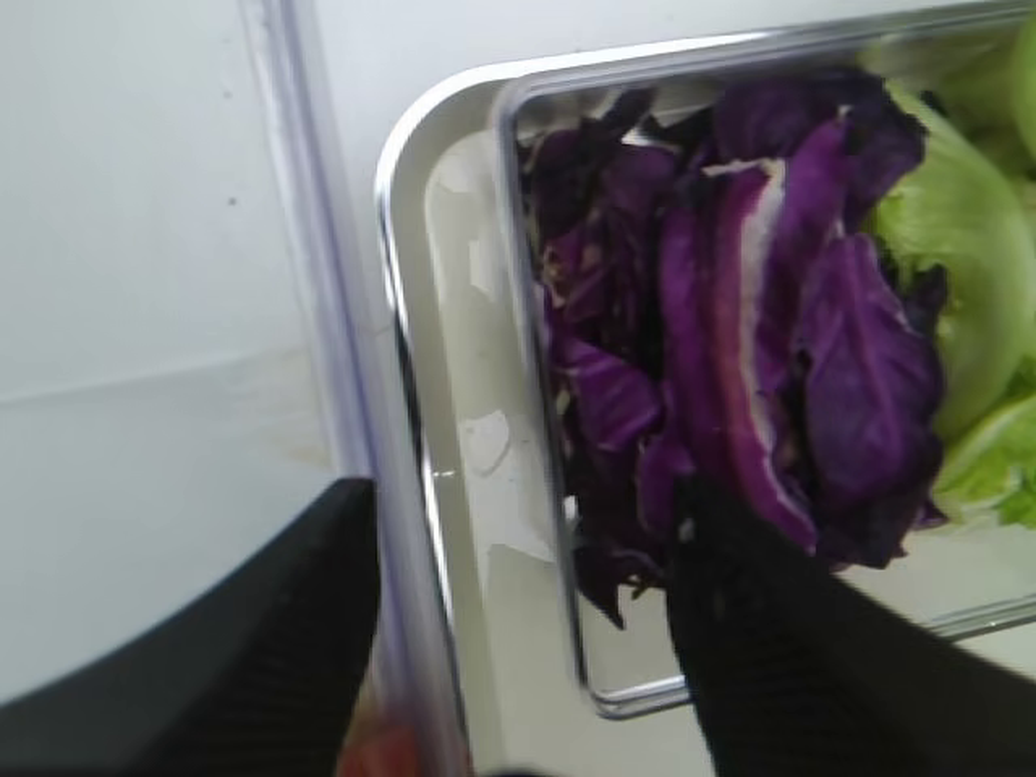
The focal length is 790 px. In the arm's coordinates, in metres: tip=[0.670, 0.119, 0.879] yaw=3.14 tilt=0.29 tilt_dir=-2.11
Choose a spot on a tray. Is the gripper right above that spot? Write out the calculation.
Tray: pixel (965, 581)
Going straight down, the gripper lands at: (470, 417)
Gap right in the image ≈ 0.143 m
Gap up in the image ≈ -0.054 m
Image right, in the arm's axes = (cos(yaw), sin(yaw)) = (cos(3.14), sin(3.14)) = (-1.000, 0.002)
Image up, in the arm's axes = (-sin(yaw), cos(yaw)) = (-0.002, -1.000)
Move = gap right · image right + gap up · image up = 0.143 · (-1.000, 0.002) + (-0.054) · (-0.002, -1.000) = (-0.143, 0.054) m
Target = tip + move = (0.670, 0.119) + (-0.143, 0.054) = (0.527, 0.173) m
Length of the move = √((-0.143)² + 0.054²) = 0.153 m
Lined up (within 0.02 m)? 0.153 ≥ 0.02, so no
